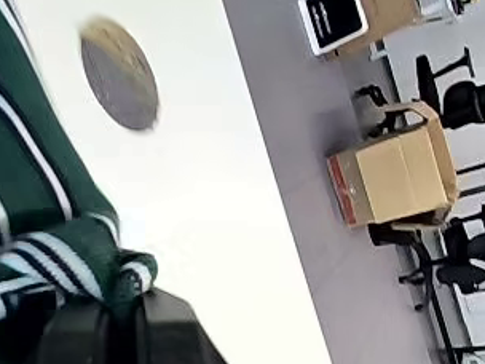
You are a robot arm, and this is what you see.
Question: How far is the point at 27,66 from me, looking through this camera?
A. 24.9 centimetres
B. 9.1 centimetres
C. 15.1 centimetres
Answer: C.

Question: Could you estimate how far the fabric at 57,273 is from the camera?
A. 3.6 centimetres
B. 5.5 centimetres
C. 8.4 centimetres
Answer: C.

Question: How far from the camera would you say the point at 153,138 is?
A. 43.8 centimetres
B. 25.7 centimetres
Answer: B.

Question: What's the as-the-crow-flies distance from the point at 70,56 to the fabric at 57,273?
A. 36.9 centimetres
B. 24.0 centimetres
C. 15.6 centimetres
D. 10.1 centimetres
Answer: C.

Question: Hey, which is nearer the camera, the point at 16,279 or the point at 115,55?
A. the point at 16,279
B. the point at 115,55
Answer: A.

